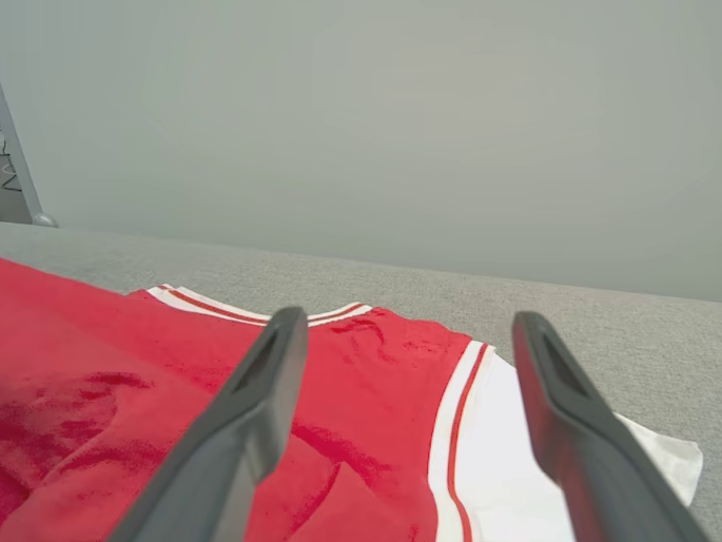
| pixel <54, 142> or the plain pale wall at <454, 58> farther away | Pixel <54, 142> |
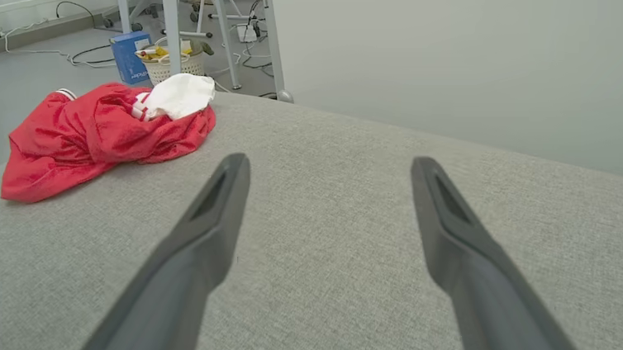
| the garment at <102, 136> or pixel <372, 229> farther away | The garment at <102, 136> |
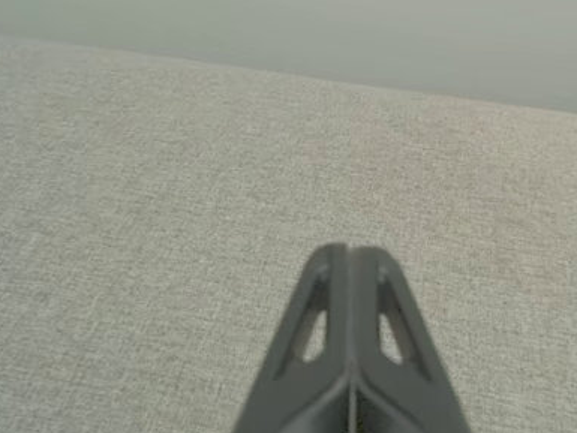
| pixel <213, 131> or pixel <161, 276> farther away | Pixel <213, 131> |
